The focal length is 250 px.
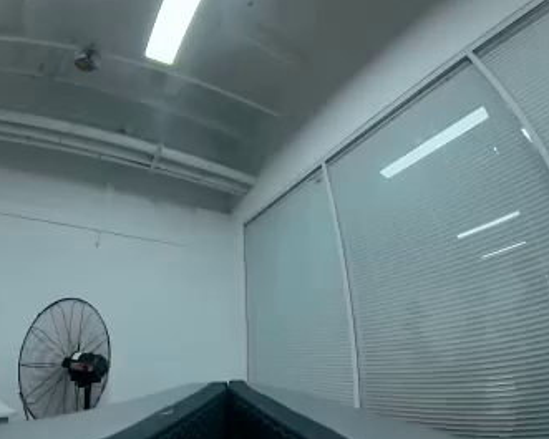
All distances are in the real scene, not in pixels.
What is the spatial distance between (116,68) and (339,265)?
2.718m

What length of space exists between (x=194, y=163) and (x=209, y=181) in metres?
0.280

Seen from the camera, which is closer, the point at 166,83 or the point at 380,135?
the point at 380,135

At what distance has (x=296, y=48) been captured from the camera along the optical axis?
2.322 meters

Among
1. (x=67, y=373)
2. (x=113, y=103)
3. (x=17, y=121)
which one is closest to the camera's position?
(x=67, y=373)

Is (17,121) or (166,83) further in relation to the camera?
(166,83)

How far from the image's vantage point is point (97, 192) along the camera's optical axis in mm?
2104

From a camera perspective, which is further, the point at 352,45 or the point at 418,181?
the point at 352,45

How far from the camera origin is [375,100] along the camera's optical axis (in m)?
1.583

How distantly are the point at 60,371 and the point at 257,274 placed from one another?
1.696 metres

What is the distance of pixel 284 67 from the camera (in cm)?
239.9

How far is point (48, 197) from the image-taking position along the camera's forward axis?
1780mm

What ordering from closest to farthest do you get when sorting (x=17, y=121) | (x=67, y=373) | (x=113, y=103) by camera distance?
(x=67, y=373)
(x=17, y=121)
(x=113, y=103)

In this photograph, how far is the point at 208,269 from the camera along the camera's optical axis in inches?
95.58

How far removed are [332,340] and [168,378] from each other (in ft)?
4.650

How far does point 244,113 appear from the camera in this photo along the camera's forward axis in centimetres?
283.7

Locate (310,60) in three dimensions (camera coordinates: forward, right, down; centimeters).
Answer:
(226.1, 37.8, -150.7)

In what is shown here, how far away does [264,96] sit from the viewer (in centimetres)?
268.6

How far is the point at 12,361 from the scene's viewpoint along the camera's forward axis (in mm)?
1056

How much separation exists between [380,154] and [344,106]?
21.83 inches

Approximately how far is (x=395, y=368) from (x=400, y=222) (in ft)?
2.396

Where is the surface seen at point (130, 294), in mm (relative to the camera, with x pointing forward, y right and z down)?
(1880, -1248, 632)

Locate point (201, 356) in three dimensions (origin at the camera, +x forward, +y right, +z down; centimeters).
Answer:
(195.8, -62.9, 122.9)
